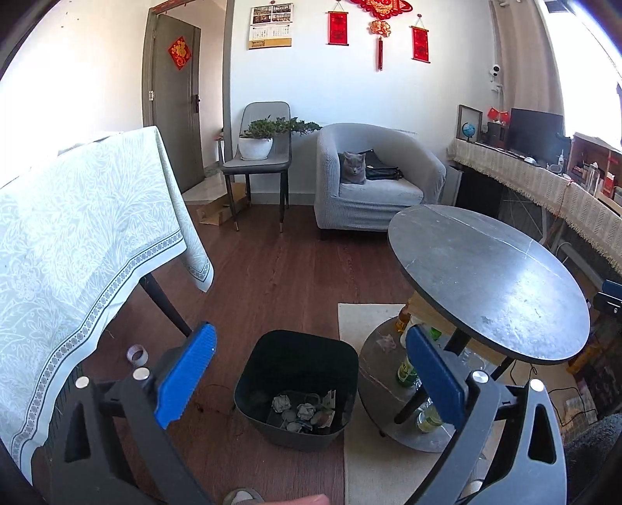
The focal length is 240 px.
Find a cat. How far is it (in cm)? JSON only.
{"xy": [353, 164], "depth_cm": 109.8}
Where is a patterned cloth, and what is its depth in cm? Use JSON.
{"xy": [506, 172], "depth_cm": 95.9}
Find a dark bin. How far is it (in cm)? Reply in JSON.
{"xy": [286, 360], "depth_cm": 56.3}
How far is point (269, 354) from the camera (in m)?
0.527
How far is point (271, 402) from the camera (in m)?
0.598
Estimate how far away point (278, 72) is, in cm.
133.2
